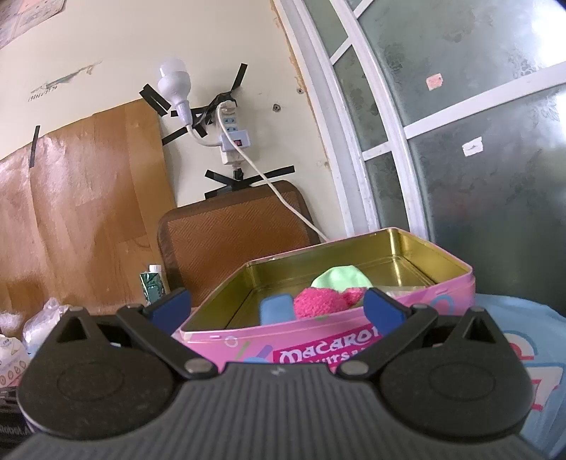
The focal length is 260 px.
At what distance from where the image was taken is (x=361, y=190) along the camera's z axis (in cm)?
64.3

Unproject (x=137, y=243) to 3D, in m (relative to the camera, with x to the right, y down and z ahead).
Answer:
(-0.327, 0.038, 0.558)

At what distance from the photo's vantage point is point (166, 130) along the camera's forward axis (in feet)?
1.900

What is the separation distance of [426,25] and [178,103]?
50.5cm

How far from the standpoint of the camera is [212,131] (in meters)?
0.606

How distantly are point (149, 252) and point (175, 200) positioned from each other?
0.452 feet

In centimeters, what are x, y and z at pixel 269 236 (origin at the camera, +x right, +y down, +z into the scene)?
(-1.7, 2.1, 60.9)

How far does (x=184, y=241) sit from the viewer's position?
22.37 inches

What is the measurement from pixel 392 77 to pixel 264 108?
353 mm

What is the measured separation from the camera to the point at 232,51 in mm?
624

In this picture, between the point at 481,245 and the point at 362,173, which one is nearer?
the point at 481,245

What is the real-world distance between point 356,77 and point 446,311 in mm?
546

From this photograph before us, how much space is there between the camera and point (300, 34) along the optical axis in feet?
2.026

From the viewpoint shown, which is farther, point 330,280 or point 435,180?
point 435,180

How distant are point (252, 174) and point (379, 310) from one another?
555mm

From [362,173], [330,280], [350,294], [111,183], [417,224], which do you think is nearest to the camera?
[350,294]

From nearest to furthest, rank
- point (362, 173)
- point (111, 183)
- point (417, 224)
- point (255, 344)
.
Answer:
point (255, 344), point (417, 224), point (111, 183), point (362, 173)

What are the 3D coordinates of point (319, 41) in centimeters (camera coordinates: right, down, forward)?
(11.9, -51.0, 59.0)

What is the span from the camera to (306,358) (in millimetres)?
210

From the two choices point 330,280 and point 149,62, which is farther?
point 149,62

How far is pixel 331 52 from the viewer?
1.886 feet

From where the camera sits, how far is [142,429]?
0.108 feet

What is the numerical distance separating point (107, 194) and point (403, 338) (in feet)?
2.119
